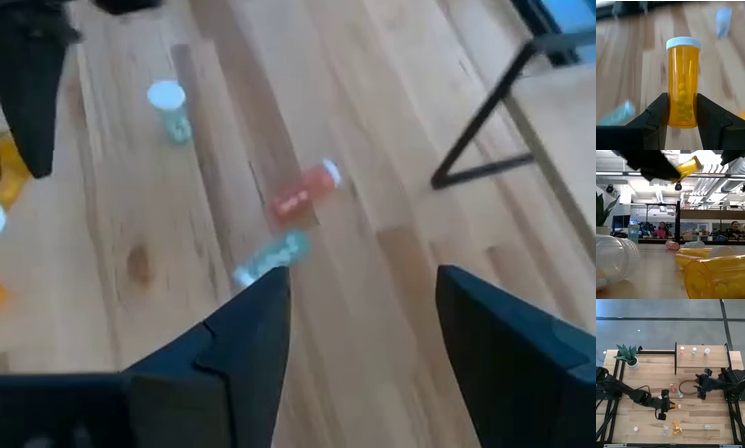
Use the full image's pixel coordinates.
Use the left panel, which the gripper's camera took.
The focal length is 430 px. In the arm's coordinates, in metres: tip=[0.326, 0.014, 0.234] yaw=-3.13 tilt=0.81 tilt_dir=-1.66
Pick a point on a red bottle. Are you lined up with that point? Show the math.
Red bottle: pixel (300, 196)
Where the gripper would land if lowered straight down: (312, 371)
Gap right in the image ≈ -0.013 m
Gap up in the image ≈ 0.146 m
Image right, in the arm's axes = (cos(yaw), sin(yaw)) = (cos(-3.13), sin(-3.13)) = (-1.000, -0.012)
Image up, in the arm's axes = (-sin(yaw), cos(yaw)) = (0.012, -1.000)
Move = gap right * image right + gap up * image up = -0.013 * (-1.000, -0.012) + 0.146 * (0.012, -1.000) = (0.015, -0.146) m
New position = tip + move = (0.326, 0.014) + (0.015, -0.146) = (0.341, -0.132) m
Length of the move = sqrt(0.015^2 + (-0.146)^2) = 0.147 m
Lined up (within 0.02 m)? 0.147 >= 0.02, so no
